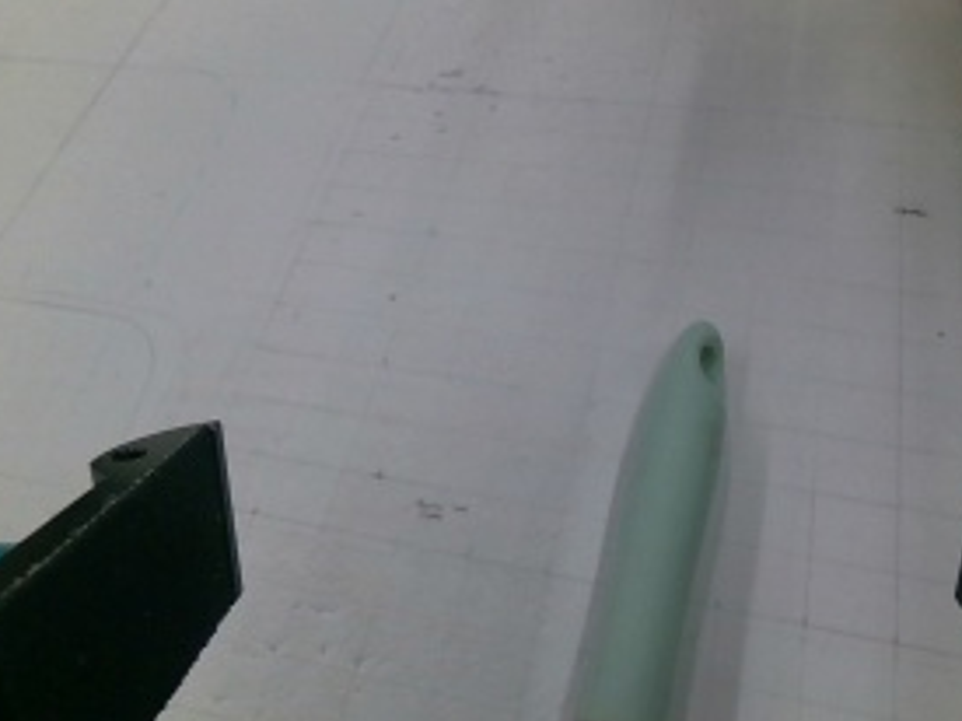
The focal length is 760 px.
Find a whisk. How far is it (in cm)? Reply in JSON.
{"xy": [673, 456], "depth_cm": 21.0}
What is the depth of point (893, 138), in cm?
28.9
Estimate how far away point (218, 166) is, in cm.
31.6
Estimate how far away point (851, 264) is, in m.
0.263
